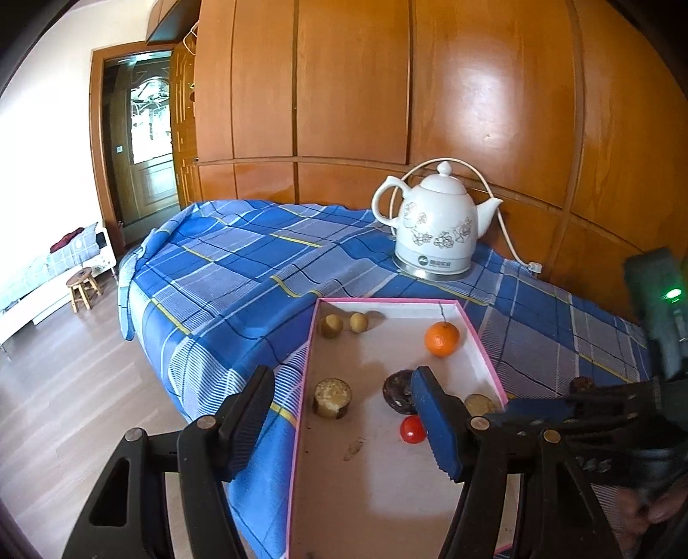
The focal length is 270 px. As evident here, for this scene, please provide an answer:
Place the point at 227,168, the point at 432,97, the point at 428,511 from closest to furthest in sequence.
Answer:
the point at 428,511
the point at 432,97
the point at 227,168

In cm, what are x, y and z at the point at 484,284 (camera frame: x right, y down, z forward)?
(25.9, -2.9, 43.2)

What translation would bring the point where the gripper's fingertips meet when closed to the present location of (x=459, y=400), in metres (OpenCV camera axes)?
(0.045, 0.003, -0.043)

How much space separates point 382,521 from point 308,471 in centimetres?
7.3

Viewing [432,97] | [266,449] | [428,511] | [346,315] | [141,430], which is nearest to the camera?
[141,430]

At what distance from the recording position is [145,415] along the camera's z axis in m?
0.688

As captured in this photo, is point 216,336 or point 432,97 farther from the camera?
point 432,97

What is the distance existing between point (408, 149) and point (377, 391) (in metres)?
0.553

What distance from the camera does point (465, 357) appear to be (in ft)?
0.933

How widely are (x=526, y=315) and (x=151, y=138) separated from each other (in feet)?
15.679

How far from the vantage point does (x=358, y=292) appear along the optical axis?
402 millimetres

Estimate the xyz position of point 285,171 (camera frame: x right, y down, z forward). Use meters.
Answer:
(-0.191, -0.432, 0.802)

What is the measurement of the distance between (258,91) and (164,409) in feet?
3.837

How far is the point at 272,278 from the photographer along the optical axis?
1.328 feet

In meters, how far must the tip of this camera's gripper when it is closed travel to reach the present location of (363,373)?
0.149

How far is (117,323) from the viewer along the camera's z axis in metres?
1.076

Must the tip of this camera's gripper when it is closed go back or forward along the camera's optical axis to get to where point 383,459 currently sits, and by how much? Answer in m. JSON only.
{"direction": "forward", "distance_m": 0.061}

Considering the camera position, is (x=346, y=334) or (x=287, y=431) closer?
(x=287, y=431)

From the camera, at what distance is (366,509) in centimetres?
15.4

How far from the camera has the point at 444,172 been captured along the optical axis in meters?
0.387

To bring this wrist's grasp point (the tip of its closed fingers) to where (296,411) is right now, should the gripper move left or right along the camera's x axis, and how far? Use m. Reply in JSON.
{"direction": "left", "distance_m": 0.040}

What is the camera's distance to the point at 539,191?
0.406 m

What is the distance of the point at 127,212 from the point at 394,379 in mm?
4348

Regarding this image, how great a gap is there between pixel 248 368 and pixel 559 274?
63.4 centimetres

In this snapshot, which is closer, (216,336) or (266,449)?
(266,449)

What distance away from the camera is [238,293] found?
40.4cm

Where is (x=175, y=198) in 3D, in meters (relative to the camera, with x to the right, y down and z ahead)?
(-2.682, -1.643, 3.421)
